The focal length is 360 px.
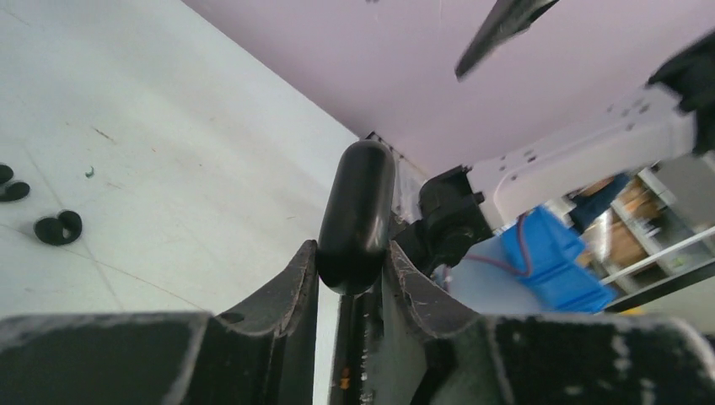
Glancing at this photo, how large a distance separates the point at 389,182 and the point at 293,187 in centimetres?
31.8

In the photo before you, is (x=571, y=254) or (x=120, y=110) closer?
(x=120, y=110)

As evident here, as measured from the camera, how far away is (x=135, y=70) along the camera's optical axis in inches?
15.09

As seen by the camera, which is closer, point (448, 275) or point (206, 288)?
point (206, 288)

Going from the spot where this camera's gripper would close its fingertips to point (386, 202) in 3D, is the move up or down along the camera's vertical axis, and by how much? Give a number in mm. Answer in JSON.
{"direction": "up", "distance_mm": 18}

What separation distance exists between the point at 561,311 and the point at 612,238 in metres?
2.764

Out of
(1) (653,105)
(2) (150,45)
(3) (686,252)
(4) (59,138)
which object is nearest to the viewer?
(4) (59,138)

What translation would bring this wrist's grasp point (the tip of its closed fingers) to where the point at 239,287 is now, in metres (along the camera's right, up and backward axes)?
(-0.102, -0.055, -0.164)

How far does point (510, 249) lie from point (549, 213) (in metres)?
0.111

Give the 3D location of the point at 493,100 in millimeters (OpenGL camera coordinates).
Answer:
(242, 186, -656)

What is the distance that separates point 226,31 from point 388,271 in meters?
0.617

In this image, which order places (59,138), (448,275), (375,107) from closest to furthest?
(59,138) → (448,275) → (375,107)

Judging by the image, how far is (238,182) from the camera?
387 mm

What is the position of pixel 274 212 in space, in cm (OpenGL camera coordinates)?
(-9.4, -1.0, -39.8)

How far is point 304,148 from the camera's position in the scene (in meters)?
0.515

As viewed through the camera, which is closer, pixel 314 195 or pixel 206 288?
pixel 206 288

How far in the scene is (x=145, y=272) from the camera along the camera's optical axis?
0.267 meters

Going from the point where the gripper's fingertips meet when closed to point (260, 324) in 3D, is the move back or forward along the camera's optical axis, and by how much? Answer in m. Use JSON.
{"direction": "back", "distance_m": 0.081}

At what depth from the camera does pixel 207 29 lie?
0.531 metres

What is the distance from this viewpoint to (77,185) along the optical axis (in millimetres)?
272

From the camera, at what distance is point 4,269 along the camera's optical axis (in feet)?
0.703

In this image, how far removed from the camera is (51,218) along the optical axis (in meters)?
0.235

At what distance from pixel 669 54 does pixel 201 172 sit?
0.725 meters

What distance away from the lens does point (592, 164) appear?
1.132 ft

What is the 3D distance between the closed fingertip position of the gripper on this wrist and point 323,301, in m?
0.238

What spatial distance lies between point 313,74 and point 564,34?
1.369 ft

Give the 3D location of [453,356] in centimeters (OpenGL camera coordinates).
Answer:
(1.2, -2.0, -4.8)
